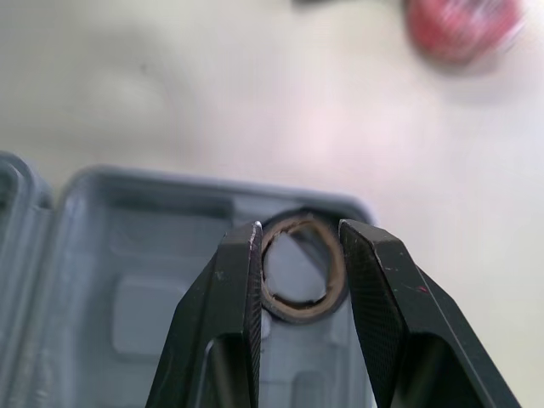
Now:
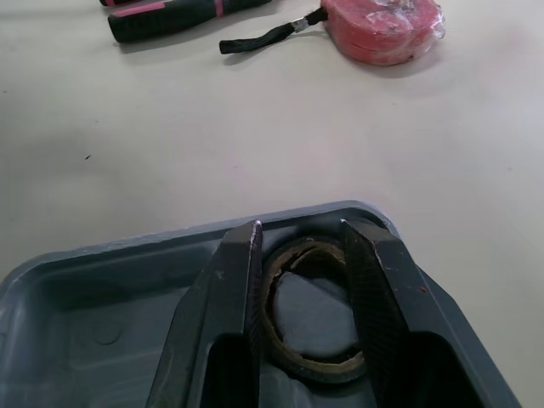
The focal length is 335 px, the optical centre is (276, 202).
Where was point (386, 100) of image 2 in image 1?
[425, 99]
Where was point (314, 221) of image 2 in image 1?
[318, 203]
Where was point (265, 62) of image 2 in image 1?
[330, 17]
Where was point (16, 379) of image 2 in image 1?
[76, 249]
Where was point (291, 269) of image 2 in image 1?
[288, 232]
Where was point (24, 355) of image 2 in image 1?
[81, 234]
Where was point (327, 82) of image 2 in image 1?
[381, 60]
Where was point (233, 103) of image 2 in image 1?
[286, 55]
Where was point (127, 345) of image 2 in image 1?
[153, 248]
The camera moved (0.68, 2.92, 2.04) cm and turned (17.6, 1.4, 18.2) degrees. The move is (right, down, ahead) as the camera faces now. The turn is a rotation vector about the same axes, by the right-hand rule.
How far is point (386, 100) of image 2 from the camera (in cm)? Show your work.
Same point in image 1: (425, 99)
Lens distortion: small
Corrected for the turn = (425, 99) rotated by (-17.6, -1.4, -18.2) degrees = (385, 167)
Shift in y = 167 − 100 = 67 px
Pixels from centre = 167 − 202 = -35 px
Depth = (focal length × move down − pixels from centre × move ahead) / shift = (335 × 2.92 − (-35) × 2.04) / 67 = (978.2 − (-71.4)) / 67 = 1049.6 / 67 = 15.7 cm
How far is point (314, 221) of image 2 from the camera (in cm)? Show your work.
Same point in image 1: (318, 203)
Lens distortion: small
Corrected for the turn = (318, 203) rotated by (-17.6, -1.4, -18.2) degrees = (326, 295)
Shift in y = 295 − 221 = 74 px
Pixels from centre = 295 − 202 = 93 px
Depth = (focal length × move down − pixels from centre × move ahead) / shift = (335 × 2.92 − 93 × 2.04) / 74 = (978.2 − 189.72) / 74 = 788.48 / 74 = 10.7 cm
